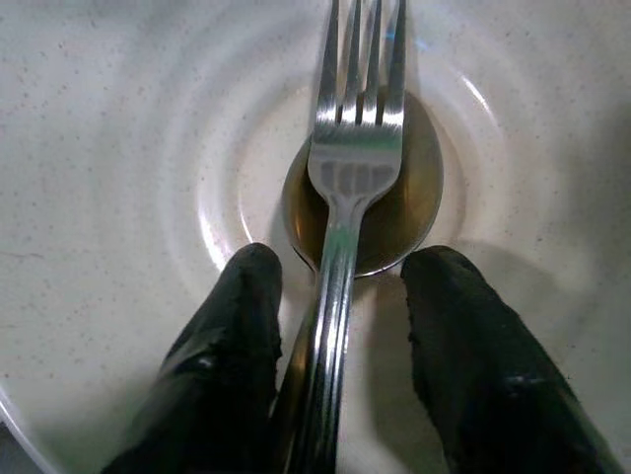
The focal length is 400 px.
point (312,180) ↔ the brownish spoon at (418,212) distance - 0.04m
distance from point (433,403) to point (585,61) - 0.11m
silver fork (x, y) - (352,157)
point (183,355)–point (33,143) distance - 0.10m
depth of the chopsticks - No chopsticks visible
